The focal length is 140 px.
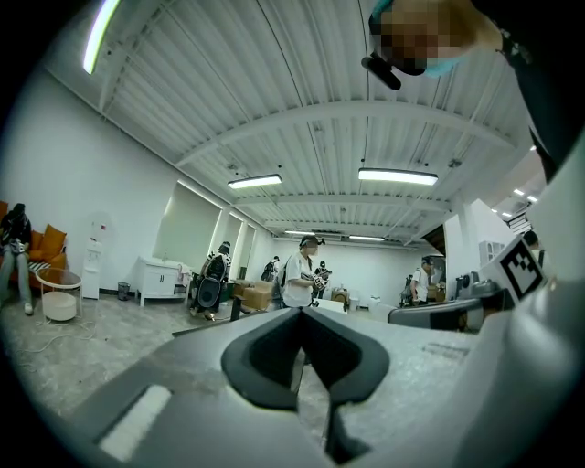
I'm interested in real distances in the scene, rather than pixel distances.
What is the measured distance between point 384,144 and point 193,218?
3932 mm

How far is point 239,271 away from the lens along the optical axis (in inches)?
173.46

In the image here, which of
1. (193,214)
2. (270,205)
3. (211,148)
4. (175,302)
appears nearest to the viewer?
(211,148)

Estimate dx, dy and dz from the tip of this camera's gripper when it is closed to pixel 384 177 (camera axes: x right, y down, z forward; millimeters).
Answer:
(1179, -852, 1476)

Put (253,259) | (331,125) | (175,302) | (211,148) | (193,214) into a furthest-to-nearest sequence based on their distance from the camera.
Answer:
(253,259) > (193,214) > (175,302) > (211,148) > (331,125)

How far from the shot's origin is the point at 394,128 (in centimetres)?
114.4

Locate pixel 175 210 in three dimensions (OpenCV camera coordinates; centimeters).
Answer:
(-256.6, -56.6, 238.2)

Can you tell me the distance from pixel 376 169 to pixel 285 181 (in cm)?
169.1

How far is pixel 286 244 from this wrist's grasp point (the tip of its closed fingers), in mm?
4884

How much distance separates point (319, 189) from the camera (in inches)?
108.35

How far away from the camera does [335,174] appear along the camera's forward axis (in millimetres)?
2208

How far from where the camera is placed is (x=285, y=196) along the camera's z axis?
3.17m

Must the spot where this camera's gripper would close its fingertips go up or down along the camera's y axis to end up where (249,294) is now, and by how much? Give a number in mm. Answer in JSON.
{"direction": "down", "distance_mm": 1397}

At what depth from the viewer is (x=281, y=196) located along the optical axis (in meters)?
3.21

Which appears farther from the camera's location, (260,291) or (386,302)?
(386,302)

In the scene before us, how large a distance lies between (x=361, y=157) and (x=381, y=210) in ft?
5.90

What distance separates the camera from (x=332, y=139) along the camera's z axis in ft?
5.07

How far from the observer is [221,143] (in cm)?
157.6

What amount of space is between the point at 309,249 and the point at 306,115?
4.694 feet

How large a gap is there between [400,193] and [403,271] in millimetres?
3348

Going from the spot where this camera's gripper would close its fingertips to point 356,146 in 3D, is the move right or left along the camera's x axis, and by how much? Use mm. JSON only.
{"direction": "right", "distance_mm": 798}

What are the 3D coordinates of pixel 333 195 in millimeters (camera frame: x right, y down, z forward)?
(785, -886, 2787)

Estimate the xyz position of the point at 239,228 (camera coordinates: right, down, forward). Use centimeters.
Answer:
(-187.2, -26.6, 434.4)

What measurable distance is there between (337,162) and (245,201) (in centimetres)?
259.3

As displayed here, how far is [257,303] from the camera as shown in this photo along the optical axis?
3.12 metres

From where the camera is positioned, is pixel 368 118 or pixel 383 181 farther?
pixel 383 181

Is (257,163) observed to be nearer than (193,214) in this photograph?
Yes
